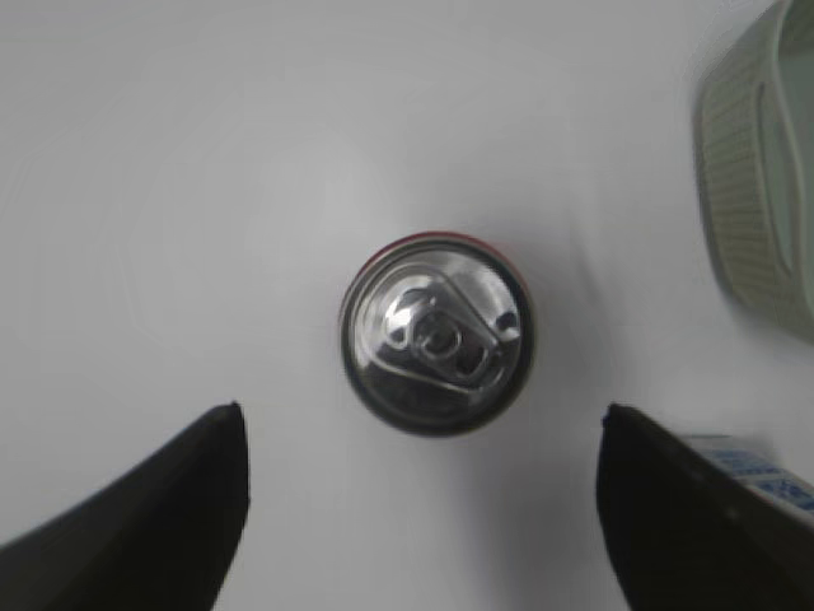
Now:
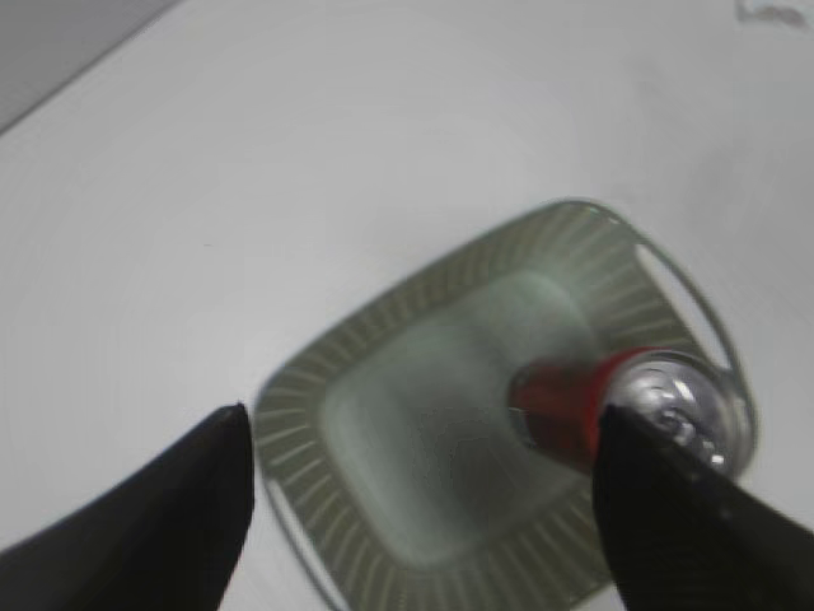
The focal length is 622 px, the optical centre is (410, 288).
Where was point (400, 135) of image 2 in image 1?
out of view
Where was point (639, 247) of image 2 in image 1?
out of view
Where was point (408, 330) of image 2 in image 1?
out of view
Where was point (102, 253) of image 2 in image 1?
out of view
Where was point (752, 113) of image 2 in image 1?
out of view
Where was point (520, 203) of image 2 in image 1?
out of view
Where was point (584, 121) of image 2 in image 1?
out of view
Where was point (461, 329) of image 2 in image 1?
out of view
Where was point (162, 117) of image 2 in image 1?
out of view
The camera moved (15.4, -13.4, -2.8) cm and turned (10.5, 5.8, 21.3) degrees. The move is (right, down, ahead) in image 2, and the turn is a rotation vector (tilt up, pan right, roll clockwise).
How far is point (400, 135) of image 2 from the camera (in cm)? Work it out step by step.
In image 1: out of view, so can't triangulate
Depth ≈ 38.3 cm
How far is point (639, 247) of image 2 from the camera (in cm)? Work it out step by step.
In image 1: out of view, so can't triangulate
Depth ≈ 38.1 cm
